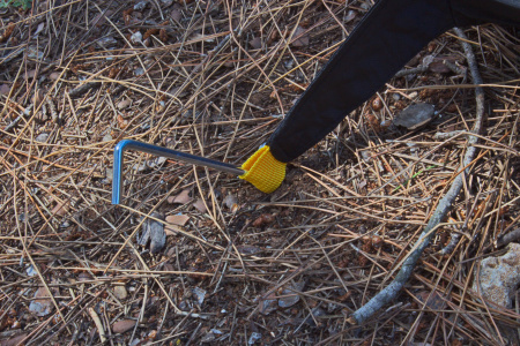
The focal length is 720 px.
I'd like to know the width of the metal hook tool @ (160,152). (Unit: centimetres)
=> 5.1
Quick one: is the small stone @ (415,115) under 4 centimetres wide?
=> Yes.
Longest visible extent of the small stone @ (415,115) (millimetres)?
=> 38
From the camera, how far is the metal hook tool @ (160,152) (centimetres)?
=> 57.1
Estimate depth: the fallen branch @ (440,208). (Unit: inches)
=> 22.1
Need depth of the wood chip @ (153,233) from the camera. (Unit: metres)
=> 0.618
